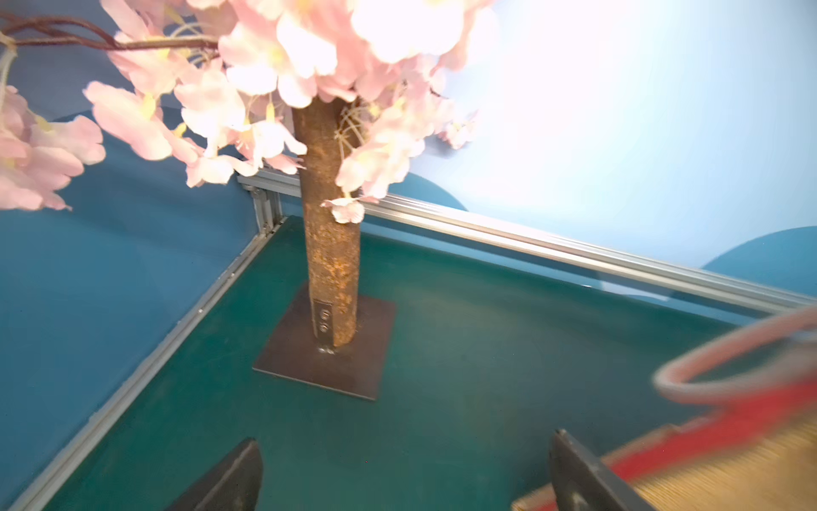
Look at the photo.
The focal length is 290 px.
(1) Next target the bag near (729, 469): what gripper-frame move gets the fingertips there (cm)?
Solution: right: 15.6 centimeters / down: 5.1 centimeters / forward: 2.0 centimeters
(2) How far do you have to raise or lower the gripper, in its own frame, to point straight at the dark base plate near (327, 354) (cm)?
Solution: down: 14.6 centimeters
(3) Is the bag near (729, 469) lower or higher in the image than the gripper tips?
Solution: lower
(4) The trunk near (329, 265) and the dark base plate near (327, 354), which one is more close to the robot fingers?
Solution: the trunk
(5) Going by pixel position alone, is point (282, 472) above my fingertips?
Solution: no
